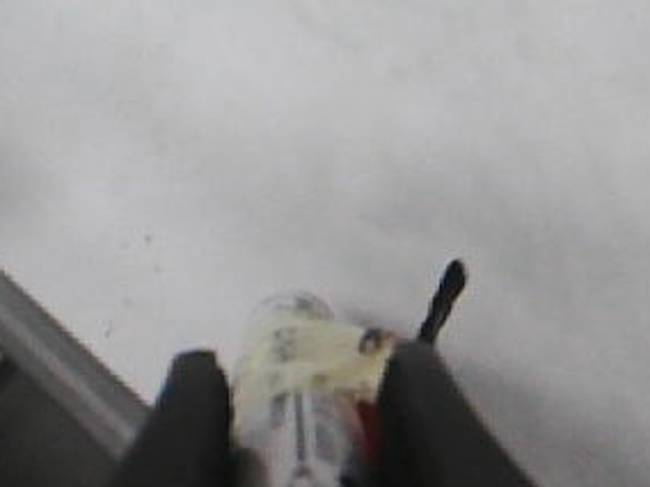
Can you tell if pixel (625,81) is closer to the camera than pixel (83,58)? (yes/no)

yes

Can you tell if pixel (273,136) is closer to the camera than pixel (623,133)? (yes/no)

no

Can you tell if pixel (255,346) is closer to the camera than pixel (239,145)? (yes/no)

yes

